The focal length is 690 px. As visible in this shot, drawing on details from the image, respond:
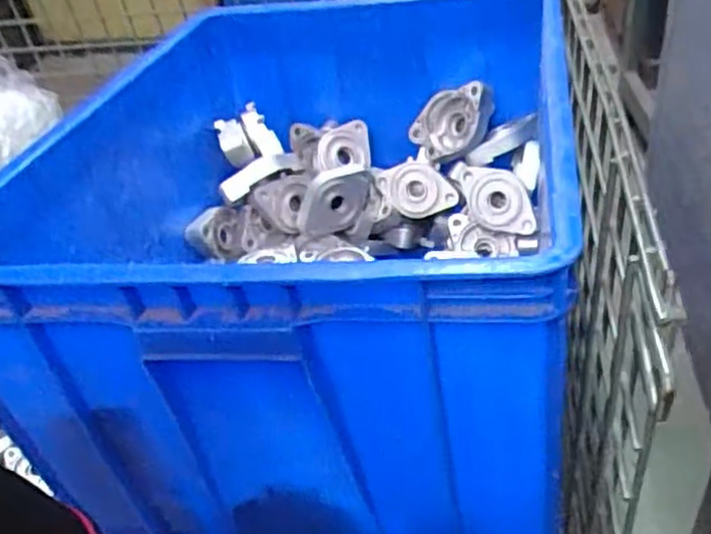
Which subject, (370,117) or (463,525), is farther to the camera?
(370,117)

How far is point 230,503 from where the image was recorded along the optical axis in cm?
53.8

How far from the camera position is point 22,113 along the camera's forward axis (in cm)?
130.8

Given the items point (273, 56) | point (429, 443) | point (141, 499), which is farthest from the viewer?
point (273, 56)

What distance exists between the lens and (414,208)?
82.2 centimetres

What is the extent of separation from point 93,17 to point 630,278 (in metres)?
1.15

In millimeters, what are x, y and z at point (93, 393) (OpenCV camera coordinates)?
(-172, 85, 480)

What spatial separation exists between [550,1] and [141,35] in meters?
0.78

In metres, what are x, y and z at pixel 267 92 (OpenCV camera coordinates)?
(-0.104, -0.209, 0.871)

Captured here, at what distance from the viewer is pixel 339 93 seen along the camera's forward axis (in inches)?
34.81

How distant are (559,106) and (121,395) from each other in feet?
1.19

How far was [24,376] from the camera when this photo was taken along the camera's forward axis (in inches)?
18.97

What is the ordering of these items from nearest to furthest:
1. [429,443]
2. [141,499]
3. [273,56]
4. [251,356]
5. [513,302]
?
[513,302]
[251,356]
[429,443]
[141,499]
[273,56]

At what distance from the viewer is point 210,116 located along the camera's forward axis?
32.08 inches

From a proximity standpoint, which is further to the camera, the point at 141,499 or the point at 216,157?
the point at 216,157

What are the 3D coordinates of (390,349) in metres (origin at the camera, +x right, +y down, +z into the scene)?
(0.021, 0.049, 0.410)

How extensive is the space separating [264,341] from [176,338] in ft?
0.17

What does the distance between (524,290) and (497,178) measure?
1.399ft

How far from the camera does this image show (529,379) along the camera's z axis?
1.330ft

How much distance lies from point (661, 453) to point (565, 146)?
2.922 feet

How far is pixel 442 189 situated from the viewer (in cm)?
81.0

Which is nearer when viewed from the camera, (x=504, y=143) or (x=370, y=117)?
(x=504, y=143)

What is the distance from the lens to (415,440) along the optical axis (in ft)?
1.51
